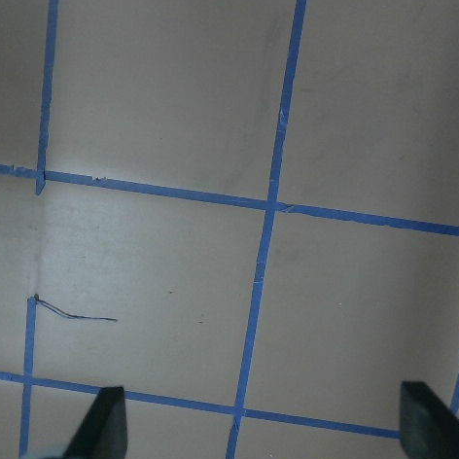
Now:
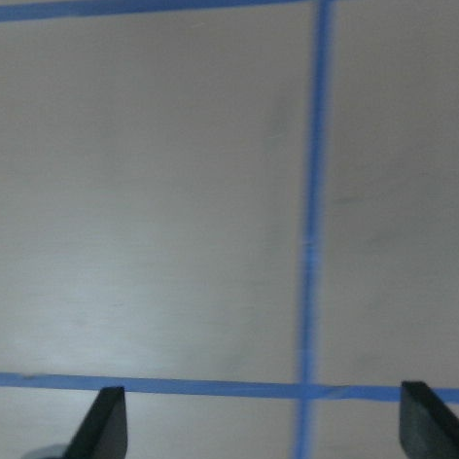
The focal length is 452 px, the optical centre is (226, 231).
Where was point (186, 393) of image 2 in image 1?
[197, 200]
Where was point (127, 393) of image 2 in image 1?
[161, 196]
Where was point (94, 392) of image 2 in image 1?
[139, 193]
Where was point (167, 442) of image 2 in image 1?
[181, 231]
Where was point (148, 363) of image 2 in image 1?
[176, 178]
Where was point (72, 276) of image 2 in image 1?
[135, 116]
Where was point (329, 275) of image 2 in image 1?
[295, 134]
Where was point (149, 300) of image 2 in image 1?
[183, 137]
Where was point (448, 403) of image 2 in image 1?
[354, 221]
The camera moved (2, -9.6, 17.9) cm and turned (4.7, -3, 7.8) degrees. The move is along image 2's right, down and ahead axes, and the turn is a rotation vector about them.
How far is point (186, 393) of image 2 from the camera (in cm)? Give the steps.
Same point in image 1: (197, 200)
Lens distortion: small
With the camera's turn undone = (197, 200) rotated by (-4.7, 3, -7.8) degrees = (219, 240)
Parallax in y = 240 - 393 = -153 px
Pixels from centre = 240 - 231 = 9 px
Depth = (focal length × move down - pixels from centre × move ahead) / parallax = (452 × (-9.6) - 9 × 17.9) / (-153) = (-4339.2 - 161.1) / (-153) = -4500.3 / (-153) = 29.4 cm
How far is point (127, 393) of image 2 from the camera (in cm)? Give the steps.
Same point in image 1: (161, 196)
Lens distortion: small
With the camera's turn undone = (161, 196) rotated by (-4.7, 3, -7.8) degrees = (183, 241)
Parallax in y = 241 - 393 = -152 px
Pixels from centre = 241 - 231 = 10 px
Depth = (focal length × move down - pixels from centre × move ahead) / parallax = (452 × (-9.6) - 10 × 17.9) / (-152) = (-4339.2 - 179) / (-152) = -4518.2 / (-152) = 29.7 cm
